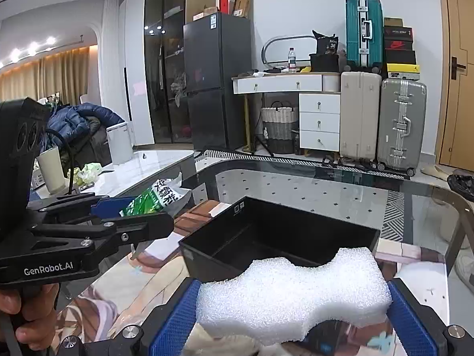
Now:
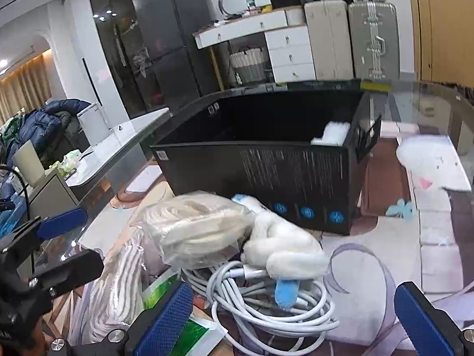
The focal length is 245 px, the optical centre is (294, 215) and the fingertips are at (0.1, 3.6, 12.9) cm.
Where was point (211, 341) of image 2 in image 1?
out of view
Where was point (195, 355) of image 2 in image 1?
out of view
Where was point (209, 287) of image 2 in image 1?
out of view
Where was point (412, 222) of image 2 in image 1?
[387, 354]
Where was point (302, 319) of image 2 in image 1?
out of view
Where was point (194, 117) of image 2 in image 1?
[220, 214]
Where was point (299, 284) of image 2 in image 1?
out of view
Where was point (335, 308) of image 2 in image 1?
out of view
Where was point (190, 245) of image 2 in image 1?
out of view
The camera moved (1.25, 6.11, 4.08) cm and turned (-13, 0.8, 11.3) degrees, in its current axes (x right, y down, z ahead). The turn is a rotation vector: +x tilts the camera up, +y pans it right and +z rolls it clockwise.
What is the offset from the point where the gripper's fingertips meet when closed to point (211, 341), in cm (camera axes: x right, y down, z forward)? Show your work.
In image 1: out of view, so can't triangulate
Estimated depth ≈ 12.1 cm
Right of the camera ≈ -4.8 cm
Down from the camera ≈ 7.2 cm
From the fingertips = (right, down, depth) − fingertips = (-4.8, 7.2, 12.1) − (0.1, 3.6, 12.9) = (-4.9, 3.6, -0.8) cm
Would the fingertips close on that exact spot? no
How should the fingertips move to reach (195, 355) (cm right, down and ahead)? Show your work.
In image 1: out of view, so can't triangulate
Estimated depth ≈ 11.7 cm
Right of the camera ≈ -5.7 cm
Down from the camera ≈ 8.1 cm
From the fingertips = (right, down, depth) − fingertips = (-5.7, 8.1, 11.7) − (0.1, 3.6, 12.9) = (-5.8, 4.5, -1.2) cm
Would the fingertips close on that exact spot? no
